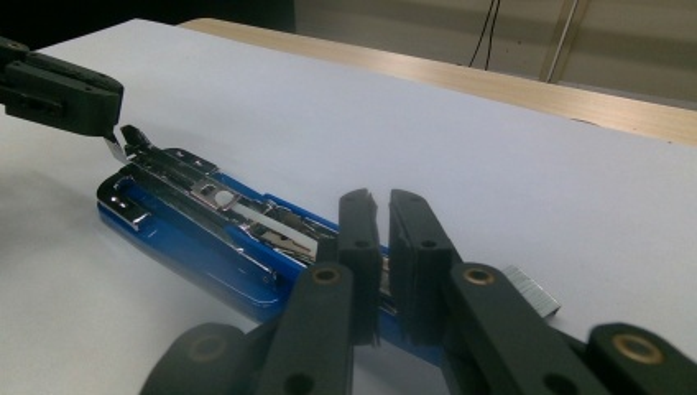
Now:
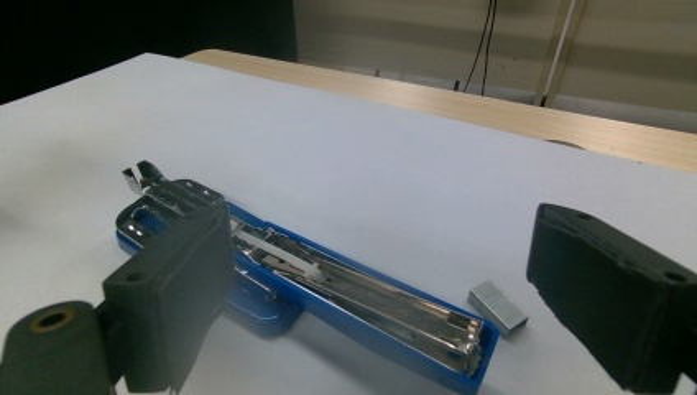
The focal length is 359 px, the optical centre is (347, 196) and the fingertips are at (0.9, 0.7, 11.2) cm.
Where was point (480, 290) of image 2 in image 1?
[507, 274]
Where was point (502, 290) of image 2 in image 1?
[528, 276]
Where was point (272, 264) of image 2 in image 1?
[272, 240]
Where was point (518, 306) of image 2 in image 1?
[548, 294]
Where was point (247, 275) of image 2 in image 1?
[244, 253]
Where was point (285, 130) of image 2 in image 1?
[284, 100]
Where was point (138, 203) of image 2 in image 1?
[123, 172]
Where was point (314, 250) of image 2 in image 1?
[321, 226]
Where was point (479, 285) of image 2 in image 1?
[504, 269]
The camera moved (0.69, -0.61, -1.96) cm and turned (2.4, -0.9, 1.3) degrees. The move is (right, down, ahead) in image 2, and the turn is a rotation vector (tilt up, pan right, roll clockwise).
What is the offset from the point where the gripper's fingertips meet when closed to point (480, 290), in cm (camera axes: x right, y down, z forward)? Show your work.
In image 1: (507, 274)
Lens distortion: small
Without the rotation = (507, 274) rotated by (-2.4, 0.9, -1.3) degrees = (517, 287)
Shift in x = 517 - 480 = 37 px
Pixels from centre = 517 - 347 = 170 px
Depth = (focal length * move right - pixels from centre * move ahead) / shift = (359 * 0.69 - 170 * (-1.96)) / 37 = (247.71 - (-333.2)) / 37 = 580.91 / 37 = 15.7 cm
Right of the camera = (x - centre x) * depth / focal length = (480 - 347) * 15.7 / 359 = 5.8 cm
Down from the camera = (y - centre y) * depth / focal length = (290 - 196) * 15.7 / 359 = 4.1 cm
Offset = (right, down, depth) - fingertips = (5.8, 4.1, 15.7) - (0.9, 0.7, 11.2) = (4.9, 3.4, 4.5) cm
Between the fingers? no
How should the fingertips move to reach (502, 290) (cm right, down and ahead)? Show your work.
In image 1: (528, 276)
Lens distortion: small
Without the rotation = (528, 276) rotated by (-2.4, 0.9, -1.3) degrees = (539, 288)
Shift in x = 539 - 502 = 37 px
Pixels from centre = 539 - 347 = 192 px
Depth = (focal length * move right - pixels from centre * move ahead) / shift = (359 * 0.69 - 192 * (-1.96)) / 37 = (247.71 - (-376.32)) / 37 = 624.03 / 37 = 16.9 cm
Right of the camera = (x - centre x) * depth / focal length = (502 - 347) * 16.9 / 359 = 7.3 cm
Down from the camera = (y - centre y) * depth / focal length = (290 - 196) * 16.9 / 359 = 4.4 cm
Offset = (right, down, depth) - fingertips = (7.3, 4.4, 16.9) - (0.9, 0.7, 11.2) = (6.4, 3.7, 5.7) cm
Between the fingers? no
